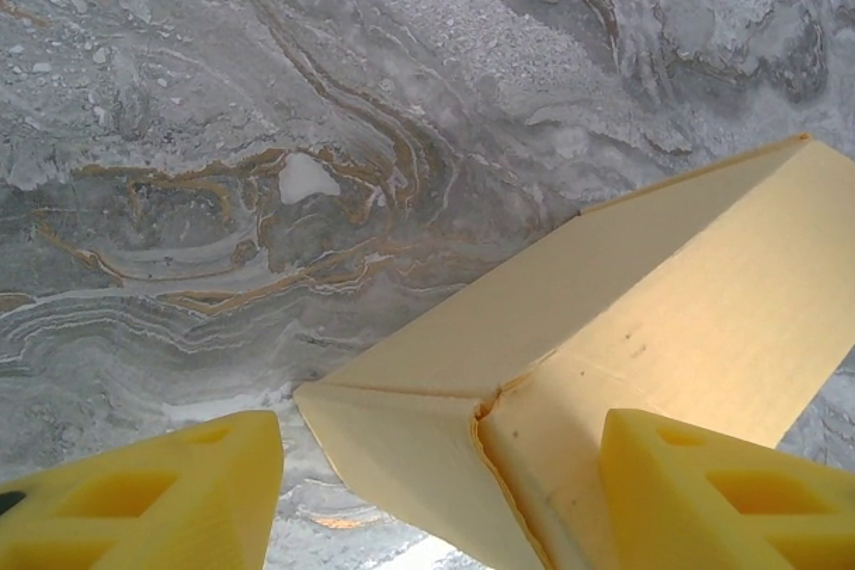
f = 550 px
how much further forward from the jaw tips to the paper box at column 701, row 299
Roughly 0.032 metres.
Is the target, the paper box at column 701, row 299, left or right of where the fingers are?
Right!
